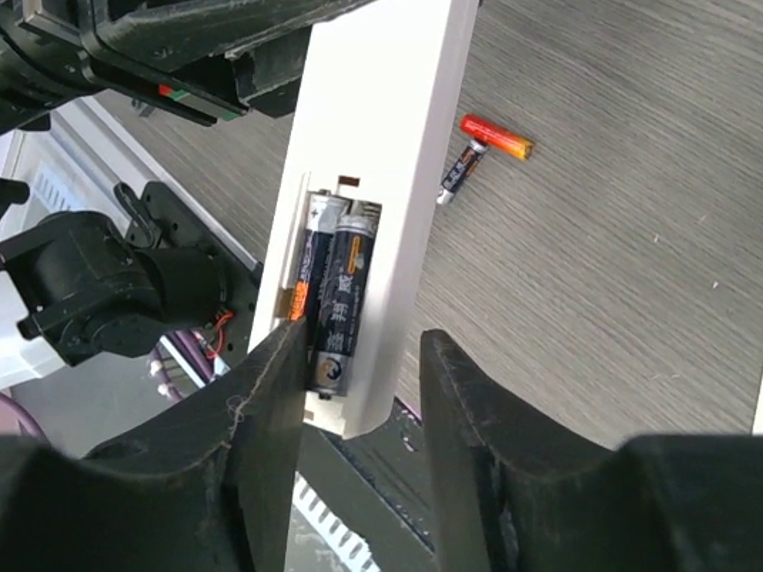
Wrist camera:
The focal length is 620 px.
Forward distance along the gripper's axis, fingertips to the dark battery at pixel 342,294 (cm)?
The dark battery at pixel 342,294 is 0.7 centimeters ahead.
